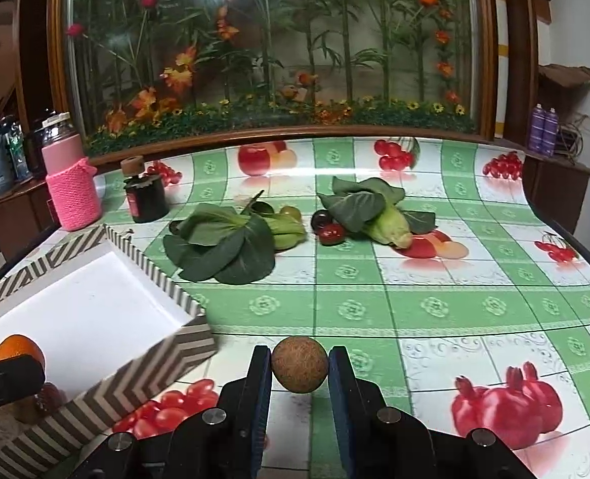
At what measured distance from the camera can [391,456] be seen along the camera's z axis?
0.06 m

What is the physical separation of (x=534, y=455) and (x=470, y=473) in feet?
0.42

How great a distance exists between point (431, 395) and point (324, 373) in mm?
95

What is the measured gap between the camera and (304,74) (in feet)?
3.62

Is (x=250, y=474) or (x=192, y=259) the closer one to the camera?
(x=250, y=474)

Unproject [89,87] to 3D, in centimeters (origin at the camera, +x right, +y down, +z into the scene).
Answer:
(-89.2, -70.9, 104.6)

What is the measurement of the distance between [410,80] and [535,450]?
1.32 m

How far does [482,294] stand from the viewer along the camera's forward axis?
23.8cm

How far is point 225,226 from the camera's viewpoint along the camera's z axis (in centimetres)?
30.1

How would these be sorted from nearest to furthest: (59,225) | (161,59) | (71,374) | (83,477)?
(83,477)
(71,374)
(59,225)
(161,59)

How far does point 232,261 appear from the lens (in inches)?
11.11

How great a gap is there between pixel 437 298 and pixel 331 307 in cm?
9.1

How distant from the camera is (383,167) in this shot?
1.479 ft

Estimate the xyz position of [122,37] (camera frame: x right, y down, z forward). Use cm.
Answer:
(-69.9, -86.8, 95.2)

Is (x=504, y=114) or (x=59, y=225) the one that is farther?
(x=504, y=114)

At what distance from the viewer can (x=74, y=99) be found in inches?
40.88

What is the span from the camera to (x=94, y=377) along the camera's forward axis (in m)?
0.17

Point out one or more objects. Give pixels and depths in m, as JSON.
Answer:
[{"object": "tabletop", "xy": [444, 313], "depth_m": 0.221}, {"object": "small round brown fruit", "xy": [299, 364], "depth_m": 0.108}]
